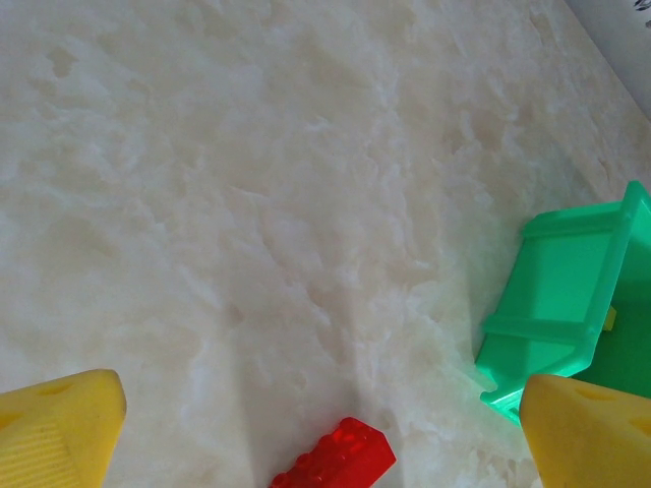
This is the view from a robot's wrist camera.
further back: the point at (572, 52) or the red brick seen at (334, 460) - the point at (572, 52)
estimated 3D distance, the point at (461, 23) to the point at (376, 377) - 286 mm
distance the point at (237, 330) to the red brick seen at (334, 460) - 86 mm
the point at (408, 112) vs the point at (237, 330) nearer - the point at (237, 330)
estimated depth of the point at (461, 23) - 324 mm
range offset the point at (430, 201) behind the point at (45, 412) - 220 mm
